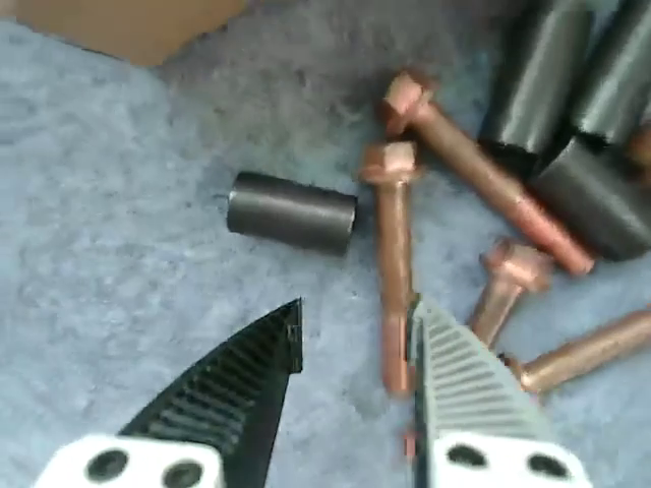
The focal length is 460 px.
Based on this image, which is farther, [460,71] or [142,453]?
[460,71]

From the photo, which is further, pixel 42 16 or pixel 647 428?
pixel 647 428

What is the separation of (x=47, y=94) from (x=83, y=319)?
0.213ft

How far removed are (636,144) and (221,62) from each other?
103 mm

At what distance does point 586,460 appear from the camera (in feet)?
0.478

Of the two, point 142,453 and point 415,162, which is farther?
point 415,162

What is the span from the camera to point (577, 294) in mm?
134

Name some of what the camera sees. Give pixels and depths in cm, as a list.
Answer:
- copper bolt [394, 264]: 12.5 cm
- lone sleeve [292, 211]: 11.7 cm

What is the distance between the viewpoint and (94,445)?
7.3cm

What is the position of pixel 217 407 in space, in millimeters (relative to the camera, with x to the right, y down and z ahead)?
(-19, 32, 87)

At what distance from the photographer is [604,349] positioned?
0.129 m

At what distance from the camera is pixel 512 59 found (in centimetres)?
11.0

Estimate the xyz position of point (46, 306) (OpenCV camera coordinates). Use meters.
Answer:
(-0.081, 0.020, 0.139)

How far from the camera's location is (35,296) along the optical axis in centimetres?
13.8

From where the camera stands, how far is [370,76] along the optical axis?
0.119m

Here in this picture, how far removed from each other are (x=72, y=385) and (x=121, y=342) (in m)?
0.023

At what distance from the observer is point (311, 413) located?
0.474 ft

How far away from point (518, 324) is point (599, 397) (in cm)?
3.6
